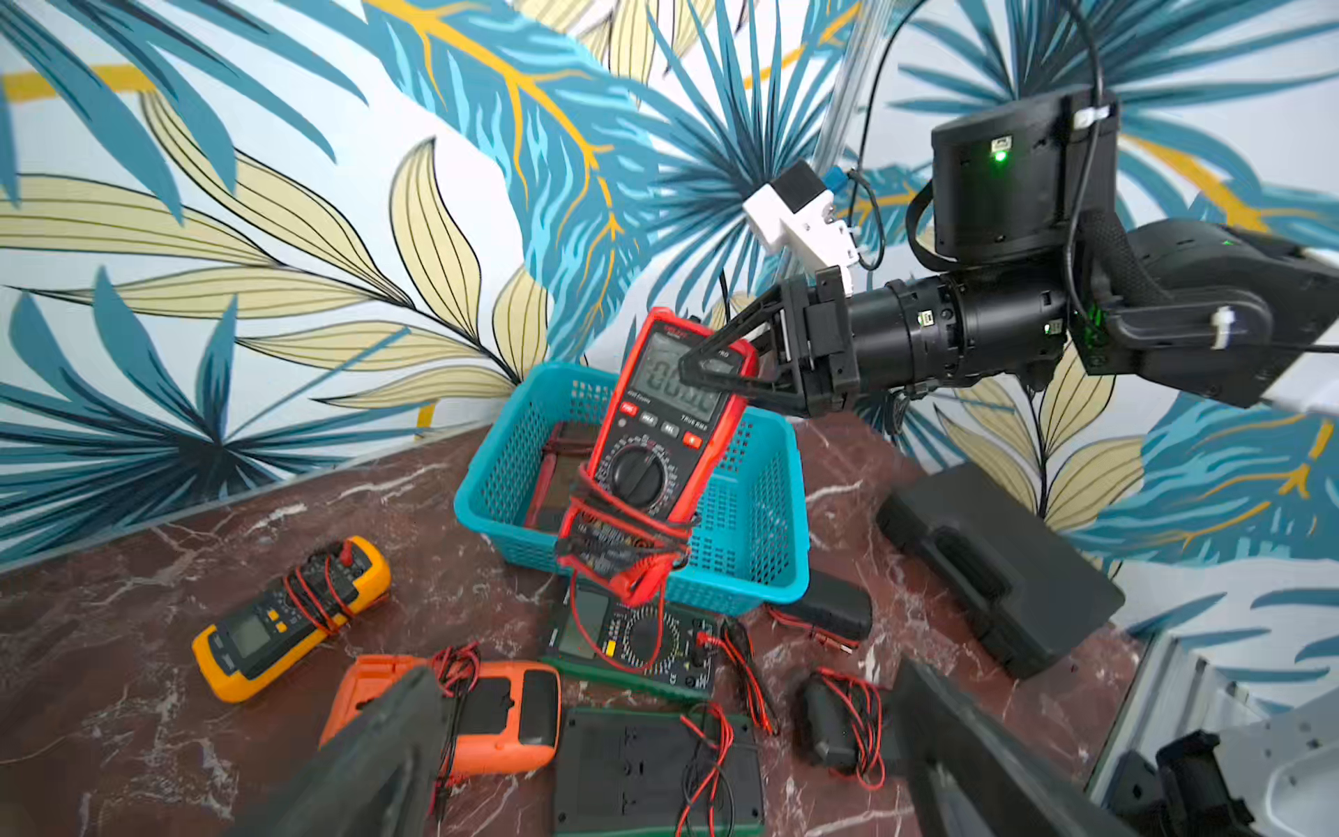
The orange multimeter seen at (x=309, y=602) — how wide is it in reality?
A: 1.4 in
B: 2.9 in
B
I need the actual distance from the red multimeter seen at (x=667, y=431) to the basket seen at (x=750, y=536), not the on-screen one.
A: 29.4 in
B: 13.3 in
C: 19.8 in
B
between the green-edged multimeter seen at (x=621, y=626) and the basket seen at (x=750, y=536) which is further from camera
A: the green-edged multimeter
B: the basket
B
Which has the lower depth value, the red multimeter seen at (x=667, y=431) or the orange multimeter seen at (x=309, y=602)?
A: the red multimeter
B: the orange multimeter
A
